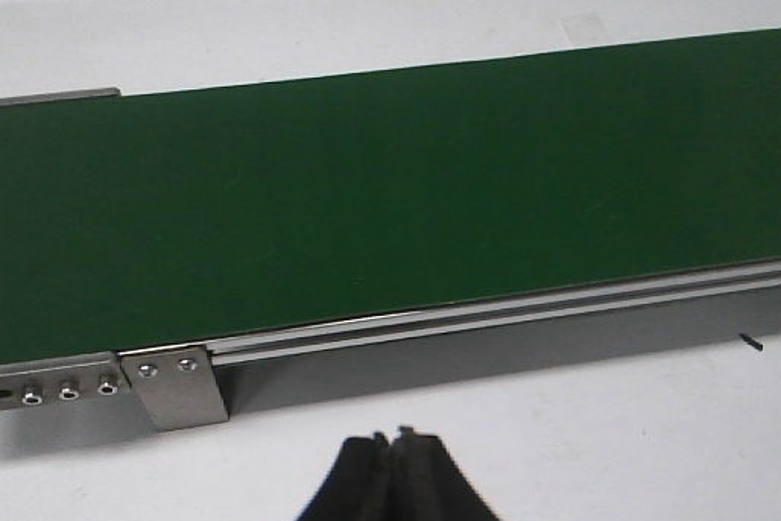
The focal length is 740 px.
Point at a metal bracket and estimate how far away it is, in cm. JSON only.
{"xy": [173, 382], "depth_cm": 31.9}
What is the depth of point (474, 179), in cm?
35.4
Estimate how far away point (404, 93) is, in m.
0.385
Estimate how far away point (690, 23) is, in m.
0.541
